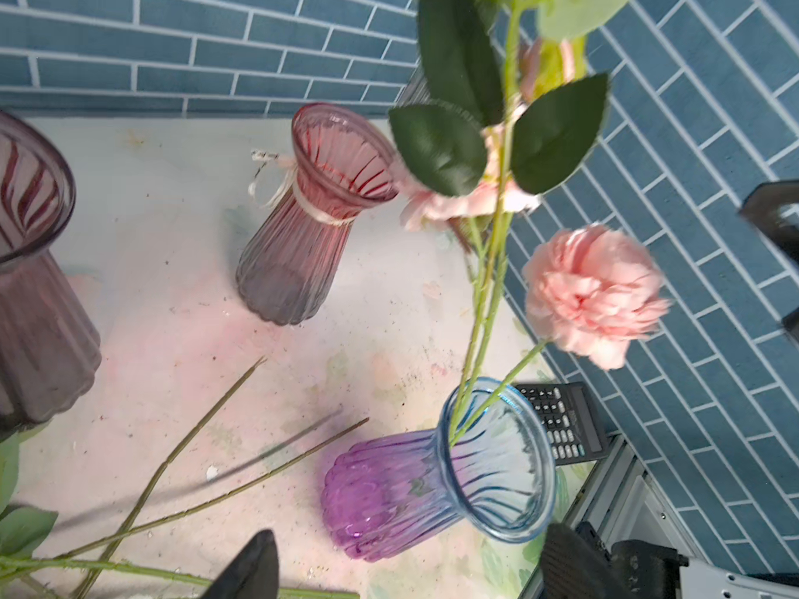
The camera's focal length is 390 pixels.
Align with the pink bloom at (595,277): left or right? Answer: right
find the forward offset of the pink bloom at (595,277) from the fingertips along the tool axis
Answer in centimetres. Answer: around 12.2 cm
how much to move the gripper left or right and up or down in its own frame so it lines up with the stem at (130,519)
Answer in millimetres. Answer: left by 225 mm; down by 193 mm
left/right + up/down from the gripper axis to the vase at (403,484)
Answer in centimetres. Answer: left by 0.2 cm; down by 16.8 cm
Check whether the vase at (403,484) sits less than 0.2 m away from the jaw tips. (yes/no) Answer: no
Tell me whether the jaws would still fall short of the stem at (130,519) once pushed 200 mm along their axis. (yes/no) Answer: no
